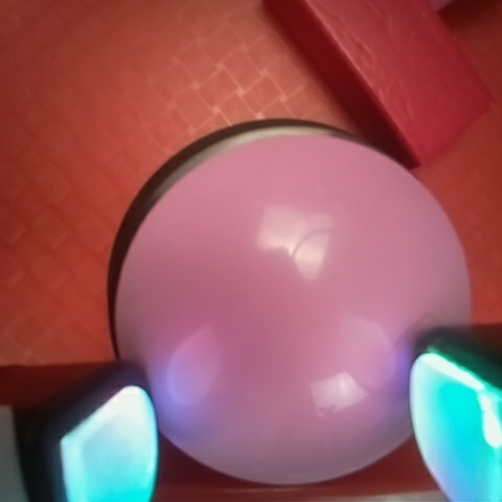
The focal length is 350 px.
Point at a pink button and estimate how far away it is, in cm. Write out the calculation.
Position in the image: (290, 314)
Endpoints: (197, 459), (363, 144)
Size in pixels = √((363 − 197)² + (459 − 144)²) = 356 px
Physical size ≈ 6.8 cm
Depth = focal length × physical size / size in pixels = 350 × 6.8 / 356 = 6.7 cm
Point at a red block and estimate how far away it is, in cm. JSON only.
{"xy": [385, 67], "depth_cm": 7.9}
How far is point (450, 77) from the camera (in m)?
0.082
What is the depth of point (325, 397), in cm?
6.3
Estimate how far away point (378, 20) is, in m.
0.078
